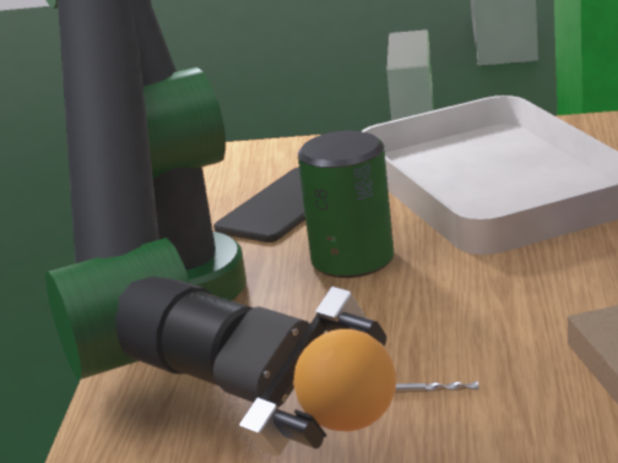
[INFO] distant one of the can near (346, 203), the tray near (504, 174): the tray
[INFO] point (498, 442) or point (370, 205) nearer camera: point (498, 442)
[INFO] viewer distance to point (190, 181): 107 cm
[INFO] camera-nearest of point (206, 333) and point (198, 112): point (206, 333)
